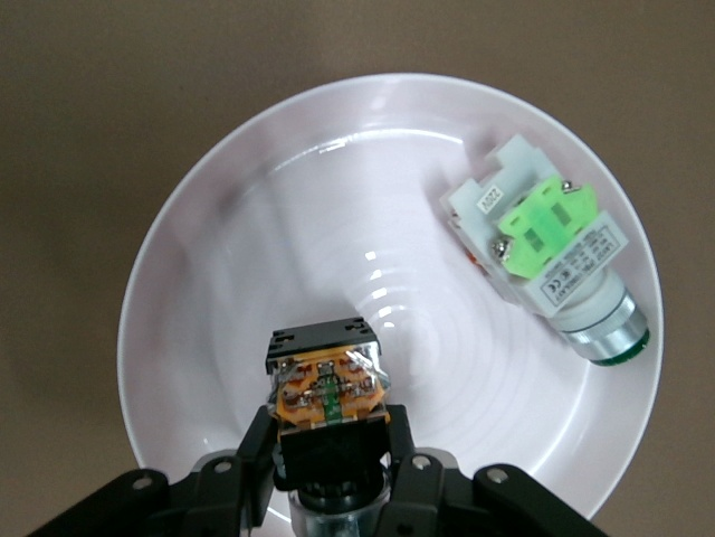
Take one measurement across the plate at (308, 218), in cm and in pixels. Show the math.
True size ≈ 17.5 cm
Edge pixels: (135, 263), (661, 308)
Apparent size = sqrt((661 - 135)^2 + (308 - 263)^2) = 528 px
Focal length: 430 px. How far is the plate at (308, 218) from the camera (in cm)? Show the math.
Depth = focal length * true size / apparent size = 430 * 17.5 / 528 = 14.3 cm
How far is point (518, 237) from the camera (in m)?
0.13
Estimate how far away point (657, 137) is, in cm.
16.6
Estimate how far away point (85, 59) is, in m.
0.14
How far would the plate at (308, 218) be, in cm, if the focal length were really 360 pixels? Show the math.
Depth = focal length * true size / apparent size = 360 * 17.5 / 528 = 11.9 cm
